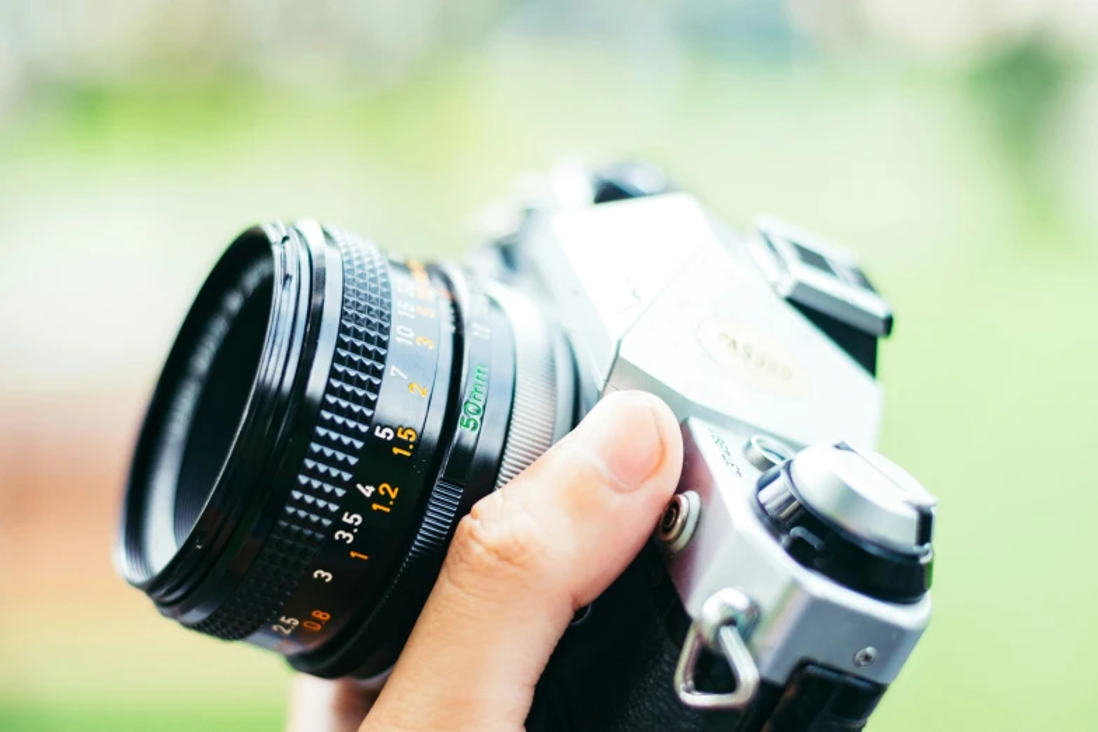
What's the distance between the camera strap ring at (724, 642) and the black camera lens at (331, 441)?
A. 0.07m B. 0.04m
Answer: A
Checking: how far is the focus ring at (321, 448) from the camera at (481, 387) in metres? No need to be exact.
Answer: 0.03m
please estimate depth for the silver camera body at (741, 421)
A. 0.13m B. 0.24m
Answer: B
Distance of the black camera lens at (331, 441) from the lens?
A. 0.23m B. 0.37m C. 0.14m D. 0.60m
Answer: A
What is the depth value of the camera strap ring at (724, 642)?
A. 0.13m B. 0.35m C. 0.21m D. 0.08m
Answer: C
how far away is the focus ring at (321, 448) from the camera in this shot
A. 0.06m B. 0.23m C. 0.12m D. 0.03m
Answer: B
